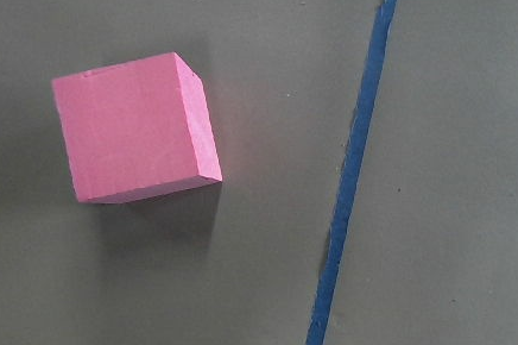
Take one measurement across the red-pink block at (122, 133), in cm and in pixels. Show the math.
True span ≈ 7.8 cm
Endpoints: (65, 146), (208, 114)
Span in the image = √((208 - 65)² + (146 - 114)²) = 147 px
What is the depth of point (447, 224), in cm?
32.3
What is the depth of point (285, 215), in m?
0.324
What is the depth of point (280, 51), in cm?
32.1
